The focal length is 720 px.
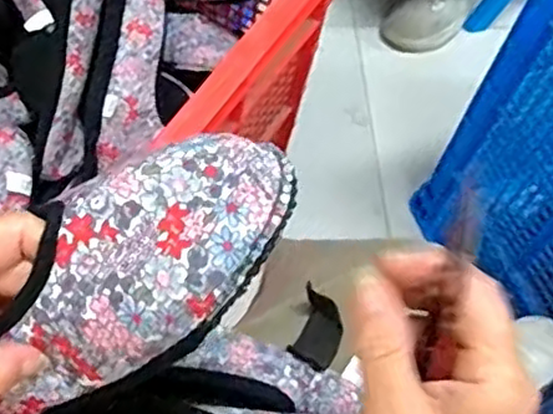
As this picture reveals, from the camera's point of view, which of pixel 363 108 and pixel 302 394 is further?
pixel 363 108

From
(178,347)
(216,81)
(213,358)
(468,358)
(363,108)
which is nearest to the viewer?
(468,358)

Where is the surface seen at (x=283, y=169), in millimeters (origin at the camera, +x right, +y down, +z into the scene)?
(2, -15, 296)

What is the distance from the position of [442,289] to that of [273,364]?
0.171m

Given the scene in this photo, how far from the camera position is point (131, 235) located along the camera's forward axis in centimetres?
28.7

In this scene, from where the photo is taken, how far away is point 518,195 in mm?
929

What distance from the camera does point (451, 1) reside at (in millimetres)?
1386

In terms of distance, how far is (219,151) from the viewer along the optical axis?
0.301 metres

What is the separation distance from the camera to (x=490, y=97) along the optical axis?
36.91 inches

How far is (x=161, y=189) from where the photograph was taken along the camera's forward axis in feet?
0.953

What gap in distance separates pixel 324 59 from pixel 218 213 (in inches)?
42.99

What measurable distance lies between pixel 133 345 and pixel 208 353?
138mm

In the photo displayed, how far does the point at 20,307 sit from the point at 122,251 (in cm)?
5.2

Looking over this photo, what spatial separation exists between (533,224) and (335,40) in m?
0.585

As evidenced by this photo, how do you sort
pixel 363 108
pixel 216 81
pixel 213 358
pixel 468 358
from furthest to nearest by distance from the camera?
1. pixel 363 108
2. pixel 216 81
3. pixel 213 358
4. pixel 468 358

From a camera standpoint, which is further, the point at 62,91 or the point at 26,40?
the point at 26,40

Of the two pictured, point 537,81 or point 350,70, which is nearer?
point 537,81

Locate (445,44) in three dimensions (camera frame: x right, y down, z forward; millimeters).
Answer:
(307, -301, 1385)

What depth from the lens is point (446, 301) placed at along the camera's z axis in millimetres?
276

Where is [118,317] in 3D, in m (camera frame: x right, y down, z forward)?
(-0.063, 0.044, 0.280)

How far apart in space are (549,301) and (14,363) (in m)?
0.776

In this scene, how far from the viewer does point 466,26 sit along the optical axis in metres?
1.414

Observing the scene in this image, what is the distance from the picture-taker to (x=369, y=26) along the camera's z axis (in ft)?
4.501
